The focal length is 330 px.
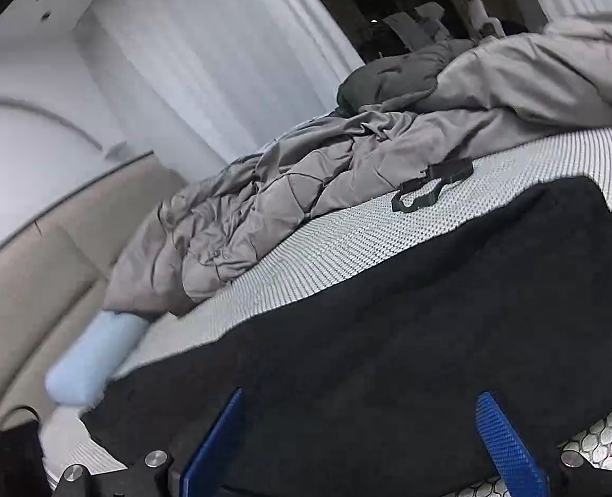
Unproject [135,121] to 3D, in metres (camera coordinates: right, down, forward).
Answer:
(-1.235, -0.944, 1.991)

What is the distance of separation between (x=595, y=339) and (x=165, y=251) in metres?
1.057

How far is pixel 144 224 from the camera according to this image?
3.571 ft

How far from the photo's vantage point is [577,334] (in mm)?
135

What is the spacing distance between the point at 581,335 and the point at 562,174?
29.4 centimetres

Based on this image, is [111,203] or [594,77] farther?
[111,203]

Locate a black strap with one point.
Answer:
(432, 183)

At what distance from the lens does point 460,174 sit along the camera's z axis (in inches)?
19.41

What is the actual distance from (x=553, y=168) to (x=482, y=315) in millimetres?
308

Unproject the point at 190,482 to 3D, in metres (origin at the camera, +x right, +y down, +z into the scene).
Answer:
(-0.030, 0.052, 0.058)

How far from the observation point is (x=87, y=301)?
3.895 feet

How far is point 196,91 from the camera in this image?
1808 millimetres

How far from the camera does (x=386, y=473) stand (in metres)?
0.151

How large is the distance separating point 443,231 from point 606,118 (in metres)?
0.375

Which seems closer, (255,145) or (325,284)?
(325,284)

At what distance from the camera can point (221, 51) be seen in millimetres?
1663

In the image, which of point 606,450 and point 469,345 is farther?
point 469,345

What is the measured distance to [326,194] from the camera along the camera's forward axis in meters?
0.765
